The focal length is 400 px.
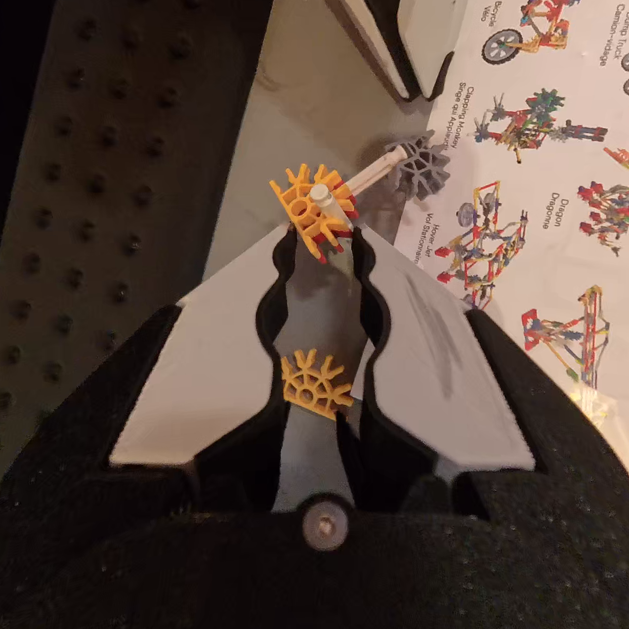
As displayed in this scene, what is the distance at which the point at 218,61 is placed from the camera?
162 millimetres

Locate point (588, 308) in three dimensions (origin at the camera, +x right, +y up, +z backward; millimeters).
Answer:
(98, 3, -139)

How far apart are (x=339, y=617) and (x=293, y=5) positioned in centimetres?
21.1

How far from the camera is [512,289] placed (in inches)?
5.82

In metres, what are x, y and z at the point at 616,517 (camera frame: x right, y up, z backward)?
(0.043, -0.028, -0.059)

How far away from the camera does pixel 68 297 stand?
7.15 inches

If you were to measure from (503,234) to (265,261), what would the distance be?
0.312ft

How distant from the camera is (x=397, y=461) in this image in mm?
74

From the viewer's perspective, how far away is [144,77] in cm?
16.5

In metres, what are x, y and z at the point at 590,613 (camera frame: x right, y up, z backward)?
(0.031, -0.033, -0.047)

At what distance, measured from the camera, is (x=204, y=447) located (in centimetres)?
6.8

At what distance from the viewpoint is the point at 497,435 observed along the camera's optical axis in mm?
69

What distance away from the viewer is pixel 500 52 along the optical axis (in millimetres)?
144

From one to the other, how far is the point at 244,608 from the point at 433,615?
0.83 inches

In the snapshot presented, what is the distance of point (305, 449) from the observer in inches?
7.05
